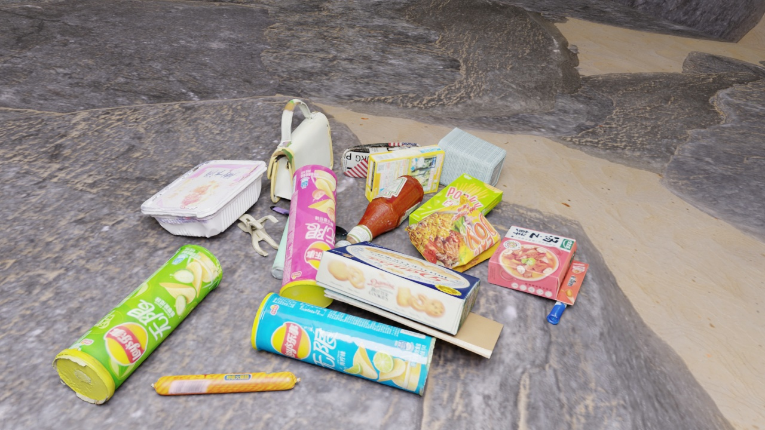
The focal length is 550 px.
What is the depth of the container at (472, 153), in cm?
103.3
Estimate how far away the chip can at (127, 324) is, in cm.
66.2
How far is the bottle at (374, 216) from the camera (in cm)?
88.6
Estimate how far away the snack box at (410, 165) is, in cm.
97.9
